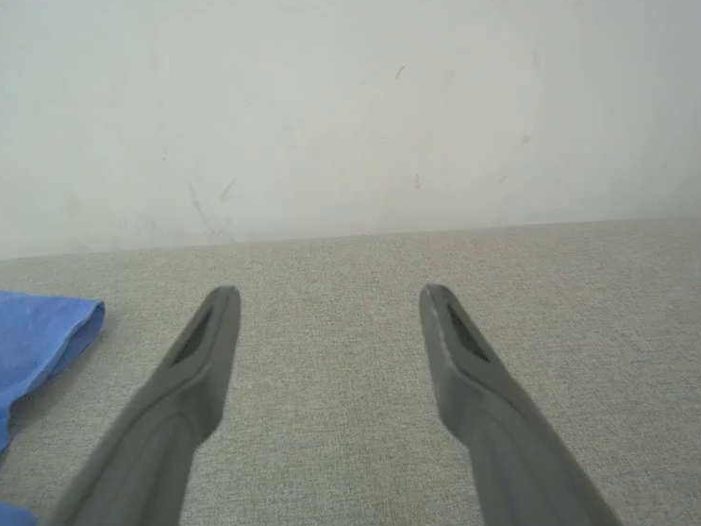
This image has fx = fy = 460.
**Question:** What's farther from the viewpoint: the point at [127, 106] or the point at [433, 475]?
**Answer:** the point at [127, 106]

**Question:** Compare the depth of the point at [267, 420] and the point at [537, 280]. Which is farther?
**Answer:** the point at [537, 280]

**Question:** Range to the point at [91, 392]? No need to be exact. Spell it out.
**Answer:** twenty-eight centimetres

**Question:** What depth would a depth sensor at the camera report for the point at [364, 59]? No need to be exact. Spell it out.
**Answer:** forty-nine centimetres

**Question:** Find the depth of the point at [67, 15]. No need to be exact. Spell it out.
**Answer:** forty-five centimetres

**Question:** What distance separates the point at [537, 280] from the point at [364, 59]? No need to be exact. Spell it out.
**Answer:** twenty-nine centimetres

